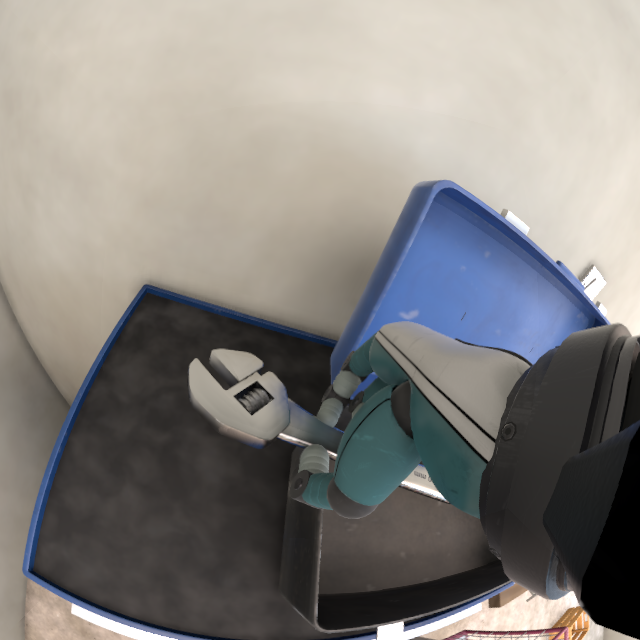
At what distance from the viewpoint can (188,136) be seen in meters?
0.252

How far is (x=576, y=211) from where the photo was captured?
27.9cm

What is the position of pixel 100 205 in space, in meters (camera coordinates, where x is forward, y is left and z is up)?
(0.299, 0.327, 0.171)

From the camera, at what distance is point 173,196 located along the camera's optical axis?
30.4cm

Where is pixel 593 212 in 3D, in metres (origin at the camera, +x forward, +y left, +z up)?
(0.272, -0.447, 0.176)

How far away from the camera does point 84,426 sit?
228 millimetres

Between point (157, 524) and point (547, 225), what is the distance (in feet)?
2.083

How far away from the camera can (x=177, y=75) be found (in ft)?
0.644

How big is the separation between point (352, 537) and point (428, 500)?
0.448 ft

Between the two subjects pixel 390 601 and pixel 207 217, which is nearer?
pixel 390 601

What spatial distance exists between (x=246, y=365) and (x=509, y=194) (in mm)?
376

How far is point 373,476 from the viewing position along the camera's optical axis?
8.3cm

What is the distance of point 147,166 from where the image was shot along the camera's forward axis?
0.890 ft

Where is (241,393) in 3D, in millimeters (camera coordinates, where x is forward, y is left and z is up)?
(156, 46, -43)

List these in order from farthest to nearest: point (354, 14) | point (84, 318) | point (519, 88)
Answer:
point (84, 318), point (519, 88), point (354, 14)

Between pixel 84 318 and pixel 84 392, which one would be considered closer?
pixel 84 392

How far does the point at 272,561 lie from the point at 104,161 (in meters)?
0.536

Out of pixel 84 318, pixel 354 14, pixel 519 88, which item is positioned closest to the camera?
pixel 354 14

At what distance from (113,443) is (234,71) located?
1.419 feet

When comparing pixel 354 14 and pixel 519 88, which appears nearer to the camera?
pixel 354 14

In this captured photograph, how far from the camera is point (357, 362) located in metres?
0.163

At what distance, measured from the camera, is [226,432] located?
0.447 ft
